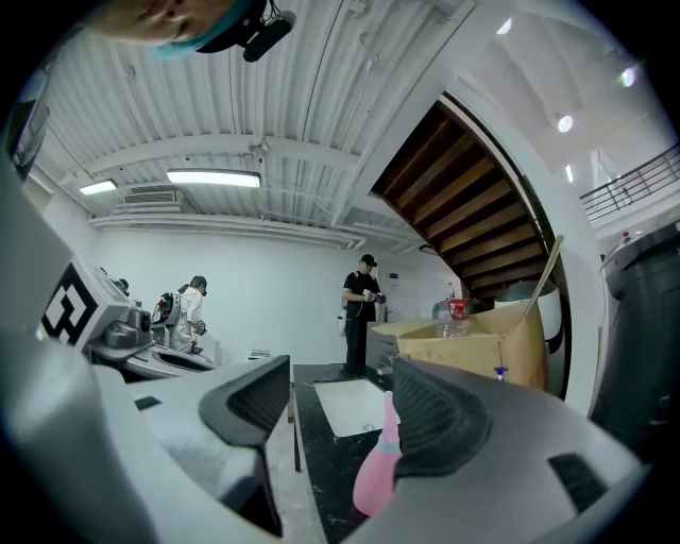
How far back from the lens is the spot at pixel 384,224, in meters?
About 2.689 meters.
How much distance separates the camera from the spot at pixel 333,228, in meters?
About 2.654 meters.
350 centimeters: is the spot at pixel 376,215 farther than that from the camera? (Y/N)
N.
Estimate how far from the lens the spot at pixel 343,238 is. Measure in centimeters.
About 259.9 centimeters.
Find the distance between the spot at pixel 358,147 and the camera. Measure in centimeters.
About 142.5 centimeters.
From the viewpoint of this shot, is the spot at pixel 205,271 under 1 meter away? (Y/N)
N.
